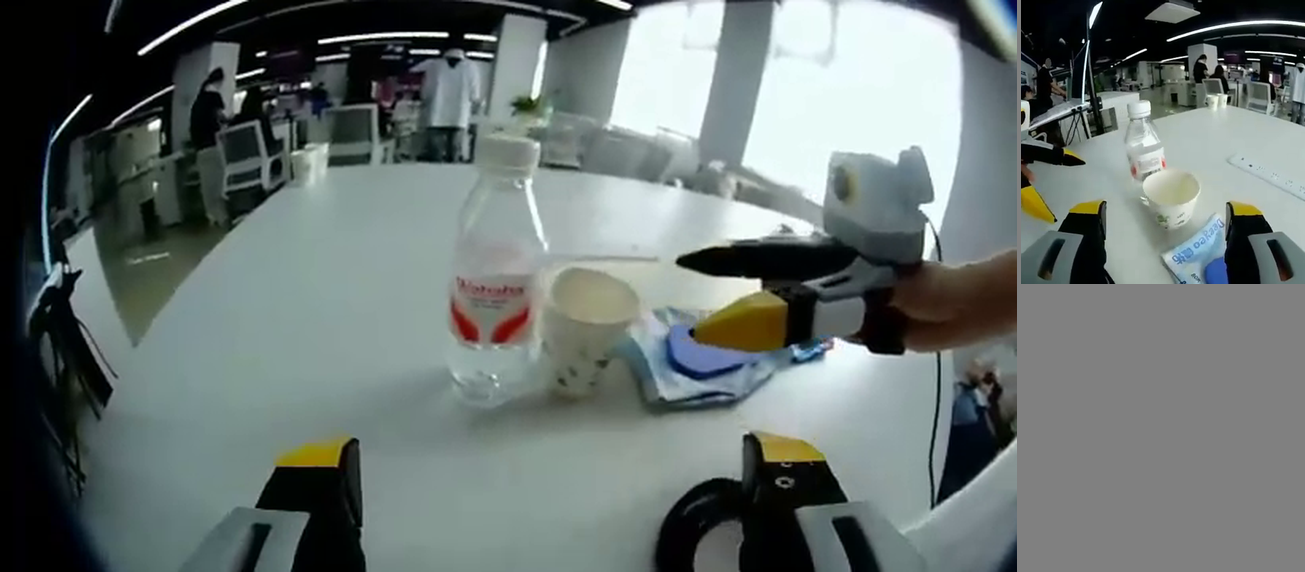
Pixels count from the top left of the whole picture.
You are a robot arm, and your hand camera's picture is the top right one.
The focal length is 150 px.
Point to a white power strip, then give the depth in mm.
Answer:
(1278, 178), 254 mm

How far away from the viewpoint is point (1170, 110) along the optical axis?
13.548 feet

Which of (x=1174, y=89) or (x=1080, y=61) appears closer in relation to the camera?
(x=1080, y=61)

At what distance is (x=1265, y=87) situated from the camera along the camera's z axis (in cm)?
171.0

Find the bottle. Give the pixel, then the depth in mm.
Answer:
[1143,154], 197 mm

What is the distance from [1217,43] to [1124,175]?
6.267 m

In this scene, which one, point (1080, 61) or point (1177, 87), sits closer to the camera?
point (1080, 61)

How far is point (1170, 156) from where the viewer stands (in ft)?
1.304

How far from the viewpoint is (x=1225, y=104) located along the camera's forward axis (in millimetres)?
881

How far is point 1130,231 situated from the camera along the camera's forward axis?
195 mm

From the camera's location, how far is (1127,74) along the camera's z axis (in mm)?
4745

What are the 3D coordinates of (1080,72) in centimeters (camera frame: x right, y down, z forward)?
(-33.8, -27.9, 47.4)

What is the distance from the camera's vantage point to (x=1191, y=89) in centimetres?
414.5

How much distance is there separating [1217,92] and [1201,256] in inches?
111.22

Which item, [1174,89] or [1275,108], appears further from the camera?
[1174,89]

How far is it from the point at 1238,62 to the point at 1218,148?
3.153 meters

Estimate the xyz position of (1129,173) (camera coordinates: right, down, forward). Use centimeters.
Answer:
(-8.2, 7.5, 34.1)

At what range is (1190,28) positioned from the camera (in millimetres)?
3537

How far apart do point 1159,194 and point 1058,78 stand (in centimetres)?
536.8
